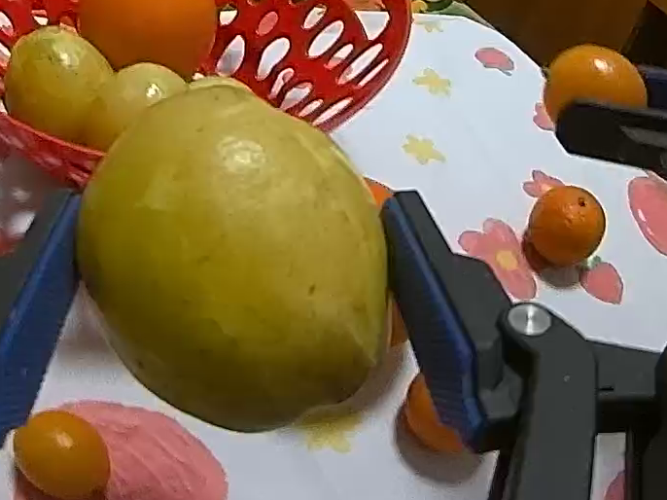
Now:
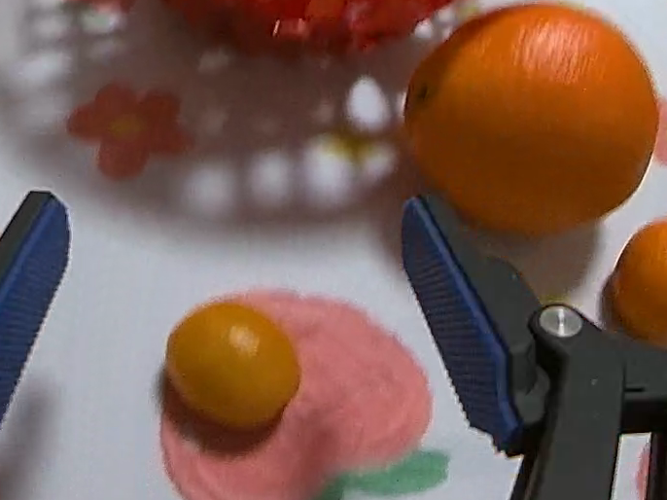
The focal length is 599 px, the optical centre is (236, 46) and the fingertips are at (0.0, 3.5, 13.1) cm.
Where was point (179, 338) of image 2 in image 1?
[20, 435]
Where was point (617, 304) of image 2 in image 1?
[408, 423]
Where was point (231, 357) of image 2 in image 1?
[55, 451]
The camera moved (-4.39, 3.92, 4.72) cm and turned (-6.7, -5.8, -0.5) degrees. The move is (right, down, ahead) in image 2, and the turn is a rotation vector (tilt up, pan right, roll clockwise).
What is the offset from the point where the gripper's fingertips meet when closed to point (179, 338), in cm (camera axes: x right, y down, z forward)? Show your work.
Match in image 1: (20, 435)
Lens distortion: too large to triangulate
Depth ≈ 13.8 cm
Right of the camera ≈ -1.5 cm
Down from the camera ≈ 7.4 cm
Offset = (right, down, depth) - fingertips = (-1.5, 7.4, 13.8) - (0.0, 3.5, 13.1) = (-1.5, 3.9, 0.7) cm
Between the fingers? no
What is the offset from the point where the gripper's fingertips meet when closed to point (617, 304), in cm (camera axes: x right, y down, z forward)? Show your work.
Match in image 1: (408, 423)
Lens distortion: too large to triangulate
Depth ≈ 16.5 cm
Right of the camera ≈ 13.4 cm
Down from the camera ≈ 9.1 cm
Offset = (right, down, depth) - fingertips = (13.4, 9.1, 16.5) - (0.0, 3.5, 13.1) = (13.4, 5.6, 3.4) cm
Between the fingers? no
